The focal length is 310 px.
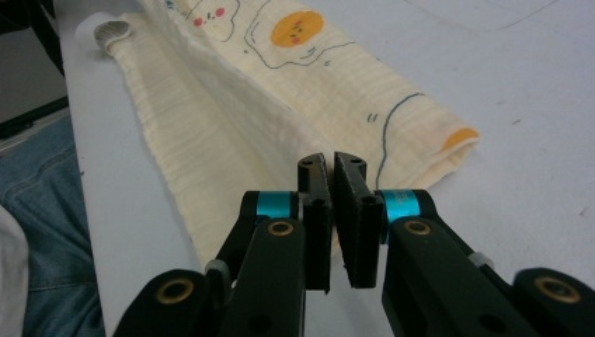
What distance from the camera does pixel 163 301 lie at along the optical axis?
2.05 inches

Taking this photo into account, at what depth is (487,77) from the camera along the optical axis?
0.175 meters

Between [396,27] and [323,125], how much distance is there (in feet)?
0.333

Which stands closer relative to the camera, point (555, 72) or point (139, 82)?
point (555, 72)

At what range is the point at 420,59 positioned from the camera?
192mm

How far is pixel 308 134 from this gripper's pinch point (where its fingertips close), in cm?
3.8

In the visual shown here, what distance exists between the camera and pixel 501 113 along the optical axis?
0.160m

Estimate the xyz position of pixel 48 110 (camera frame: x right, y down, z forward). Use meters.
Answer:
(-1.034, -0.241, 1.259)

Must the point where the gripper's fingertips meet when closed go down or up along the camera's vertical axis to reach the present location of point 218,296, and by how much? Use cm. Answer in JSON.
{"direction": "down", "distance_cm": 1.9}

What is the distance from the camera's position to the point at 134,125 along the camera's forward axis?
0.206 metres

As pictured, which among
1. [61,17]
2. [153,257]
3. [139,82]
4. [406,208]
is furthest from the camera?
[61,17]

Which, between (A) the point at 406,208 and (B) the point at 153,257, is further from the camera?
(B) the point at 153,257

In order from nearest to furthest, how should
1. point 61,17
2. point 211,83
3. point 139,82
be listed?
point 211,83 → point 139,82 → point 61,17

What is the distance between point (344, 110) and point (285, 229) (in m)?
0.114

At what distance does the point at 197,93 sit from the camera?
21.2 centimetres

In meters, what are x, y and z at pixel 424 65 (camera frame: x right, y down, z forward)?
(0.079, -0.064, 0.189)

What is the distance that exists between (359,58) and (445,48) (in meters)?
0.060

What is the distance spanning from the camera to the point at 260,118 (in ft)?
0.553

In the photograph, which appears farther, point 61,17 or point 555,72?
point 61,17

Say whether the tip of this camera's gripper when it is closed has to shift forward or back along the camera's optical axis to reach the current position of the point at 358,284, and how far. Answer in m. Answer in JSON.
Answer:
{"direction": "back", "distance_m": 0.031}

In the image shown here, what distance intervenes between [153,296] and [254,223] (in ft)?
0.109

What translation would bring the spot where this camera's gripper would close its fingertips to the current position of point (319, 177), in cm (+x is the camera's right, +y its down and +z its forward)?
(-0.2, -0.4, -2.1)

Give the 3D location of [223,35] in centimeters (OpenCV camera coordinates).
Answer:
(-5.6, -10.1, 23.3)

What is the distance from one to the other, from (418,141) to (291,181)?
0.064m

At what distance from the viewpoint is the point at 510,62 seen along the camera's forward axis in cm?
17.8

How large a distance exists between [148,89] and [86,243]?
0.580 ft

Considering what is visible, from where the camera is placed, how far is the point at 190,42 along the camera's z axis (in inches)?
8.37
